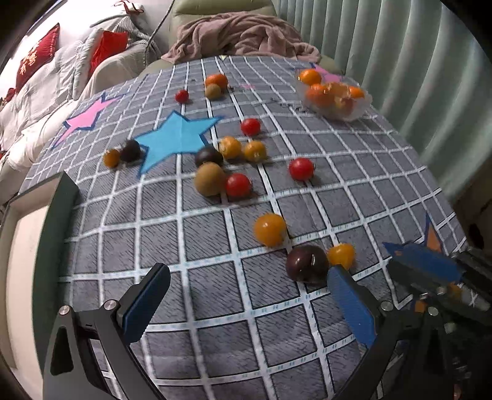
The distance between the camera and the grey checked cloth comes out to 11 cm.
The distance between the camera and the tan round fruit at (x=211, y=177) comes out to 15 cm.
The distance from the grey checked cloth at (x=233, y=330) to the tan round fruit at (x=211, y=177) is 11 cm.
